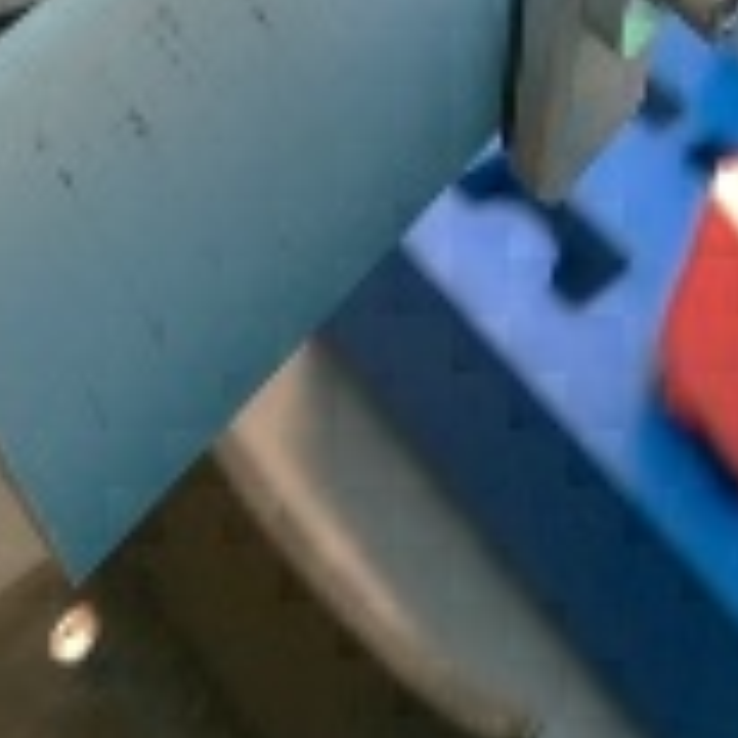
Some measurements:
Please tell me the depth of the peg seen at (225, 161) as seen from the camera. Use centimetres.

Approx. 11.6cm.

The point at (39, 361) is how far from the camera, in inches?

Approx. 4.3in.

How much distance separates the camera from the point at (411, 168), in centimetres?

Approx. 13.0cm.

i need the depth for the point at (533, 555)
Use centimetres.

Approx. 31.3cm.

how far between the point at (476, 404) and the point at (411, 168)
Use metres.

Approx. 0.185m.

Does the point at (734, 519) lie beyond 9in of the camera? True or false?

True.

